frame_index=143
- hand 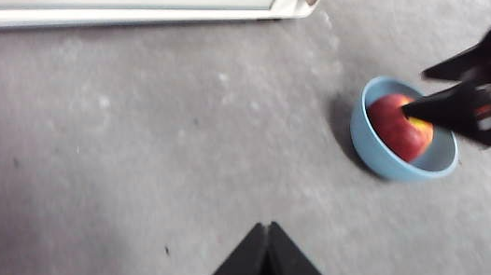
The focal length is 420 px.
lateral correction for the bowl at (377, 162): Right.
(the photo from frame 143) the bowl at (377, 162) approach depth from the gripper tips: 28.8 cm.
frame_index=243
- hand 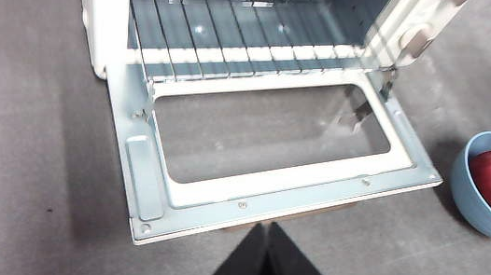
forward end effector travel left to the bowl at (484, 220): 25.4 cm.
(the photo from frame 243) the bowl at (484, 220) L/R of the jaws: Right.
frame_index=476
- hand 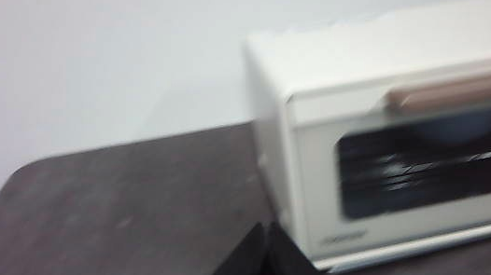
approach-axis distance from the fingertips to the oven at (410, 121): 21.6 cm.
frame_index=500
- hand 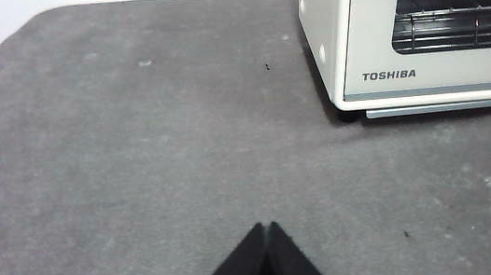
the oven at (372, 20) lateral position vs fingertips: Right: 7.4 cm.
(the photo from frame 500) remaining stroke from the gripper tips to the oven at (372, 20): 20.7 cm.
